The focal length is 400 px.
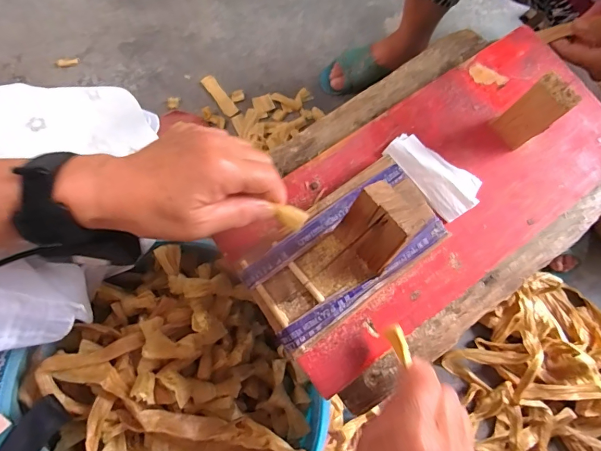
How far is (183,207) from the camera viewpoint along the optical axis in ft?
0.85

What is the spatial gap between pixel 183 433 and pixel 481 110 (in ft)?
1.33

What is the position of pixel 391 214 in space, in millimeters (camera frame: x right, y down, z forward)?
(58, -7, 257)

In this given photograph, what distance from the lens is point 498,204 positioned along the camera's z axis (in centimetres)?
36.1

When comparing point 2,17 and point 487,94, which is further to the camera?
point 2,17

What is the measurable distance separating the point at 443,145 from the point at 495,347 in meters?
0.52

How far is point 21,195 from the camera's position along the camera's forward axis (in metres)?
0.25

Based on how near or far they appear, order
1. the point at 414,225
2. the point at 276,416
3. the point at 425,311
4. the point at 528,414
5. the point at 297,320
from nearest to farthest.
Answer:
the point at 414,225
the point at 297,320
the point at 425,311
the point at 276,416
the point at 528,414

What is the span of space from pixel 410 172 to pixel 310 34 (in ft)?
2.23

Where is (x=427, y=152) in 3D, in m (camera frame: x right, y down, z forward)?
(0.115, -0.065, 0.364)

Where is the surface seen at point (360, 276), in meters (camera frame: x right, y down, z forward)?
(0.047, 0.040, 0.319)

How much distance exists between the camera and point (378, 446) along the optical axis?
27.3 cm

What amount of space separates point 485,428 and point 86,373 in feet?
2.20

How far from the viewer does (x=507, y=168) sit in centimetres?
37.0

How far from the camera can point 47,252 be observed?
30.8 centimetres

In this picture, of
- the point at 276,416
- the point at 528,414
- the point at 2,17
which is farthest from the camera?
the point at 2,17

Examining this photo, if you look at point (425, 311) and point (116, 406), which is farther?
point (116, 406)

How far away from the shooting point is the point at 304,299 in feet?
1.02

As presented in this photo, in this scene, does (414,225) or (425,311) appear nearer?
(414,225)

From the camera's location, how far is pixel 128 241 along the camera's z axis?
30.7cm

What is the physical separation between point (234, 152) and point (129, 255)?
0.392 feet

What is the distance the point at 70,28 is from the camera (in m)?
0.87

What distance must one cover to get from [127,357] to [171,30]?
75.8 centimetres
